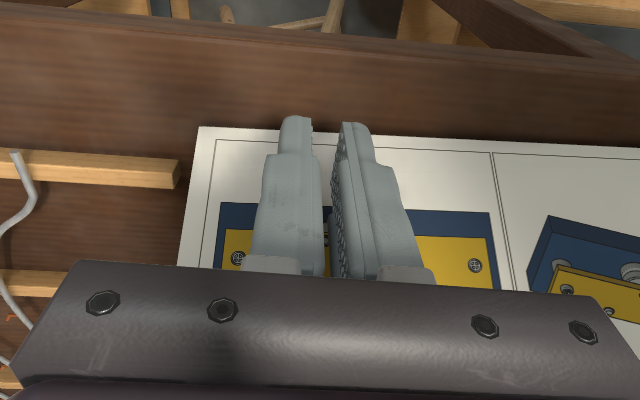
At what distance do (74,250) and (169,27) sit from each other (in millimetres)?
154

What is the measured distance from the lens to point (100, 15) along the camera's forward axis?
0.580ft

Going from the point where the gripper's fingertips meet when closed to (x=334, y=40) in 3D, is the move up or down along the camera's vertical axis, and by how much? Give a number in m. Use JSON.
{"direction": "up", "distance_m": 0.055}

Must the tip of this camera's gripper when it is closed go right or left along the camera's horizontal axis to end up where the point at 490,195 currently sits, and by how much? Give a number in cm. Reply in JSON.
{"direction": "right", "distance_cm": 7.9}

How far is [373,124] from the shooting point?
0.193 meters

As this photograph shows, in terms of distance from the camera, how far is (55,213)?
0.224 metres

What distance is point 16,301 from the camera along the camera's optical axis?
27.0 centimetres

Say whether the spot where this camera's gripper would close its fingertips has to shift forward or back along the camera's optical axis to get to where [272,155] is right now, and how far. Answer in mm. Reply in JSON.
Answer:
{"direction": "back", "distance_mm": 35}

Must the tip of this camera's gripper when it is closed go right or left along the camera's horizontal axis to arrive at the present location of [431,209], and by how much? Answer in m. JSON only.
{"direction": "right", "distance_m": 0.050}

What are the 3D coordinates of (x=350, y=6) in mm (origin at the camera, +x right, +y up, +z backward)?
(70, 444, -891)

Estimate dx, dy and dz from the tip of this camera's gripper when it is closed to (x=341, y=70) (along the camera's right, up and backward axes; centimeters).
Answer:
(0.9, 4.0, -2.4)

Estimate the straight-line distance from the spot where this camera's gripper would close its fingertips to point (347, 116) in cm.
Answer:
4.6

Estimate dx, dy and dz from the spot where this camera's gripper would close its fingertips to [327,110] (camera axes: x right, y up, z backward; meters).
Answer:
(0.003, 0.024, -0.036)

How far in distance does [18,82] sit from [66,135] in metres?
0.029

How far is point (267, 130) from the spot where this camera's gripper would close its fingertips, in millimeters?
46

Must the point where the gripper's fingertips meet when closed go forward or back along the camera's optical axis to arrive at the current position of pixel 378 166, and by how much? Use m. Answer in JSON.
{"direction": "back", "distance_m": 0.032}

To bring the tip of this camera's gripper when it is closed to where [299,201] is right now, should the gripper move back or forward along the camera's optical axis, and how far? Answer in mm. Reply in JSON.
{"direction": "back", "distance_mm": 51}

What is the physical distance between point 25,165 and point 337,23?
67.9 cm

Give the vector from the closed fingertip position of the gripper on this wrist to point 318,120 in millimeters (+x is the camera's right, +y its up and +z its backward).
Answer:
(-1, 20, -39)

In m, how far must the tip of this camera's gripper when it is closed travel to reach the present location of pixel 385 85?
0.054
